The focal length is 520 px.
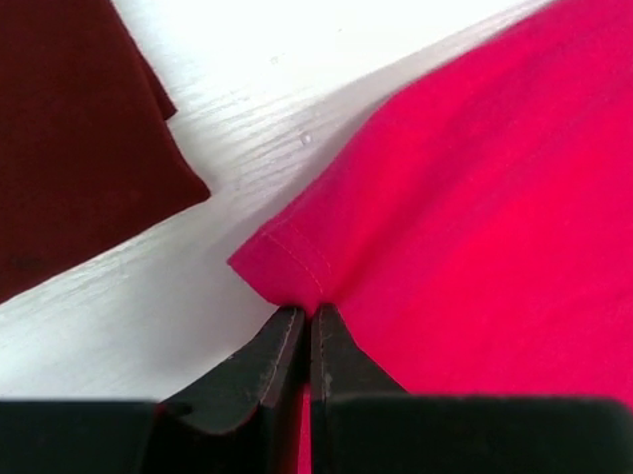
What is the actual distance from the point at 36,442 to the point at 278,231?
14.2 cm

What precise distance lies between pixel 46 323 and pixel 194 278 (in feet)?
0.17

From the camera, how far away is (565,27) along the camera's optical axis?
0.21 m

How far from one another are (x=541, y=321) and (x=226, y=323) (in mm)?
136

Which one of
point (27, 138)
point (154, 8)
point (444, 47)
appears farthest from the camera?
point (444, 47)

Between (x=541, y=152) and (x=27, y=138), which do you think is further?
(x=541, y=152)

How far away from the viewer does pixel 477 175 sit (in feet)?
0.67

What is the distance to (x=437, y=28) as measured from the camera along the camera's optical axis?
198mm

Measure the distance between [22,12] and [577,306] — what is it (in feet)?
0.76

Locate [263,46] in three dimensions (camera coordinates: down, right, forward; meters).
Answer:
(-0.066, -0.018, 0.183)

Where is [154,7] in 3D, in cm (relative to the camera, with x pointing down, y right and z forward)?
(-7.5, -5.3, 17.3)

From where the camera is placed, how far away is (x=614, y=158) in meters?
0.23

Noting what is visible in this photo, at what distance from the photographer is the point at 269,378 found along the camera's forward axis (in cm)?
8.8

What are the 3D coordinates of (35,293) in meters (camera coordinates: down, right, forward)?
(0.019, -0.093, 0.174)

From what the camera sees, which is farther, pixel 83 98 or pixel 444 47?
pixel 444 47

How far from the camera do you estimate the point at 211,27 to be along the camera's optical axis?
17.8 centimetres

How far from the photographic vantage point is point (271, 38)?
7.21 inches

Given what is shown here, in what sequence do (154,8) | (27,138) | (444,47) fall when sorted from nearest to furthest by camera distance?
(27,138) → (154,8) → (444,47)

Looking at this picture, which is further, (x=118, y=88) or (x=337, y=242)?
(x=337, y=242)

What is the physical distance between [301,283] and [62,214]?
75 millimetres

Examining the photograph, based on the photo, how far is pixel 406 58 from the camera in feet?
0.64

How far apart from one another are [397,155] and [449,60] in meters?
0.04

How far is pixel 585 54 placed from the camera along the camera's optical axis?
0.697 ft
